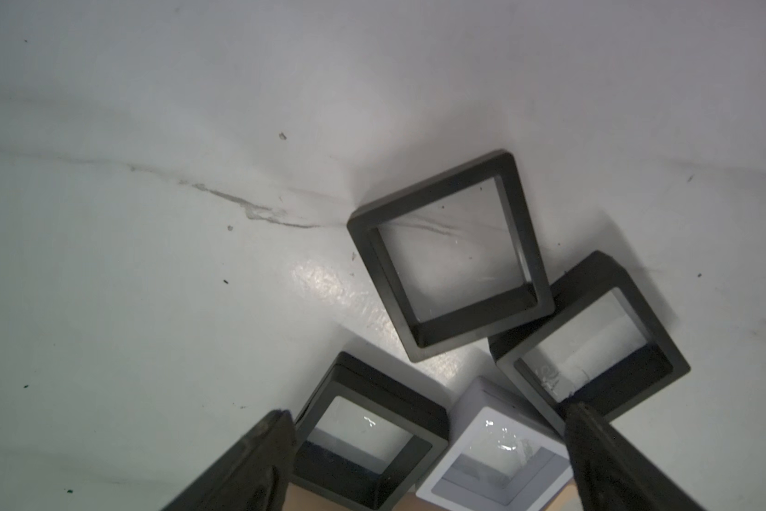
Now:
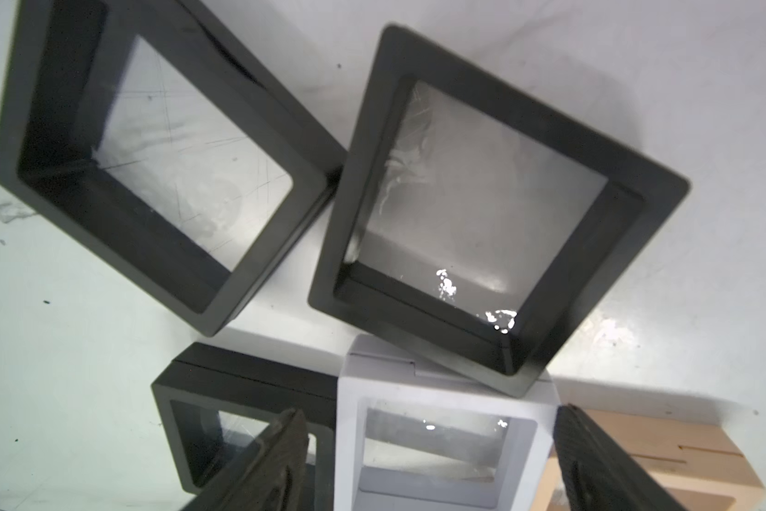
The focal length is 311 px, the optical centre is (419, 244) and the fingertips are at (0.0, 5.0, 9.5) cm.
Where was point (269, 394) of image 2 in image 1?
[407, 410]
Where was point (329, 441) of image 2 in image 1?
[441, 448]
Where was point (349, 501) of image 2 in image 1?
[434, 482]
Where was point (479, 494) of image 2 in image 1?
[499, 494]
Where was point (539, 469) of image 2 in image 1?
[559, 487]
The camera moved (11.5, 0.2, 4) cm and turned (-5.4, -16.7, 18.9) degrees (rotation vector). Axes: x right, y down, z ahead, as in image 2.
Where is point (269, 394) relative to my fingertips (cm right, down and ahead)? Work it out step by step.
Match in image 1: (407, 410)
Lens distortion: small
With the camera's turn undone = (407, 410) rotated by (5.4, 16.7, -18.9) degrees = (548, 362)
Parallax in x = 548 - 269 = 279 px
Pixels from centre = 548 - 419 = 129 px
Depth = (focal length * move right - pixels from centre * move ahead) / parallax = (311 * 11.5 - 129 * 4) / 279 = (3576.5 - 516) / 279 = 3060.5 / 279 = 11.0 cm
Right of the camera: about -5.4 cm
Down from the camera: about 5.0 cm
From the fingertips = (right, down, depth) - fingertips = (-5.4, 5.0, 11.0) - (0.0, 5.0, 9.5) = (-5.4, 0.0, 1.5) cm
Would closing now pinch that exact spot? no
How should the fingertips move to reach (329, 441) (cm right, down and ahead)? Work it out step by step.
Match in image 1: (441, 448)
Lens distortion: small
With the camera's turn undone = (441, 448) rotated by (5.4, 16.7, -18.9) degrees = (596, 392)
Parallax in x = 596 - 329 = 267 px
Pixels from centre = 596 - 419 = 177 px
Depth = (focal length * move right - pixels from centre * move ahead) / parallax = (311 * 11.5 - 177 * 4) / 267 = (3576.5 - 708) / 267 = 2868.5 / 267 = 10.7 cm
Right of the camera: about -3.1 cm
Down from the camera: about 6.4 cm
From the fingertips = (right, down, depth) - fingertips = (-3.1, 6.4, 10.7) - (0.0, 5.0, 9.5) = (-3.1, 1.4, 1.2) cm
Would closing now pinch that exact spot? maybe
